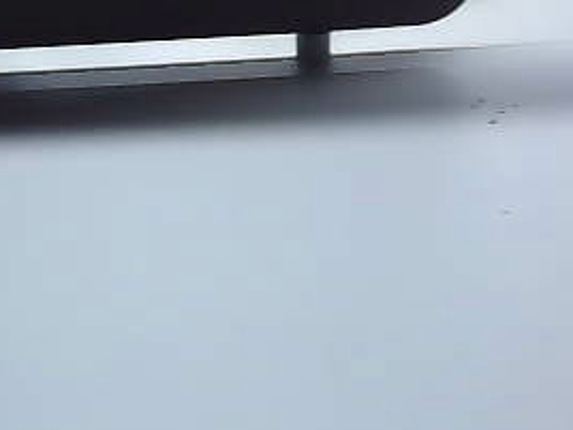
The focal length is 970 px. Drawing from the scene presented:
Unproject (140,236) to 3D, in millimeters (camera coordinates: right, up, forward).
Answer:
(-70, -10, 465)

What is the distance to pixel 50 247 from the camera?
45.7cm

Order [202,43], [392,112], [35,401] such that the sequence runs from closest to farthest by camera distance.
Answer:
[35,401], [392,112], [202,43]

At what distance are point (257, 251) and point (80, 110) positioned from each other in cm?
21.4

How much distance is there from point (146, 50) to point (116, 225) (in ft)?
0.854

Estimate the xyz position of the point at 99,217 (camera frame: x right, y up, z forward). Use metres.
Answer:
(-0.094, -0.001, 0.484)

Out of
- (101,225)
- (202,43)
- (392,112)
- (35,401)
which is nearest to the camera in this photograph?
(35,401)

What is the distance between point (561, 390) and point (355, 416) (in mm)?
74

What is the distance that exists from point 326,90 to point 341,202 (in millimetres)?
146

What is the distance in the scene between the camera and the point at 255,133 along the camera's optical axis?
565mm

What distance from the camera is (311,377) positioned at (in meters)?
0.369

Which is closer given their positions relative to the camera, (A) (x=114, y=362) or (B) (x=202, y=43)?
(A) (x=114, y=362)

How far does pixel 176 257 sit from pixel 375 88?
224 millimetres

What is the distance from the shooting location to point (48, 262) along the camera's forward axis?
0.445 meters

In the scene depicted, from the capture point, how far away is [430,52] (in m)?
0.671

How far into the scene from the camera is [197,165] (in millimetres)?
530

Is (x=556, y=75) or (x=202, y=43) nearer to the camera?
(x=556, y=75)

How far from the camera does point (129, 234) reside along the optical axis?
0.467 m

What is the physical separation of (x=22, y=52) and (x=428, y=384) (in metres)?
0.417

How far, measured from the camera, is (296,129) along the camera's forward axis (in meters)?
0.569

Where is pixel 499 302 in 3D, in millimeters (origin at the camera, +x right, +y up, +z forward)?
(85, -36, 410)

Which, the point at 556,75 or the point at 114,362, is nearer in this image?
the point at 114,362

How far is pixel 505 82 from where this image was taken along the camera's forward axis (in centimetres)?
61.9
